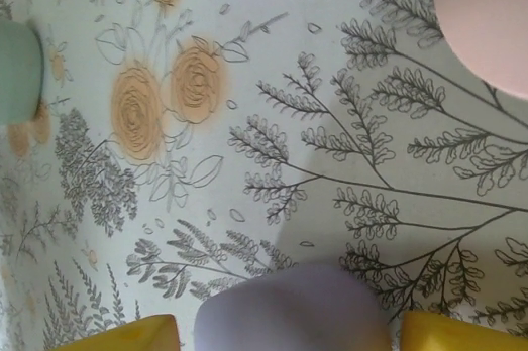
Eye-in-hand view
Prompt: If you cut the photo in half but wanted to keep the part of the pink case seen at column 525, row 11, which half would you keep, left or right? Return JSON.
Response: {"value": "right"}

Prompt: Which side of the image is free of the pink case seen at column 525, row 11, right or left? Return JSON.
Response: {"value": "left"}

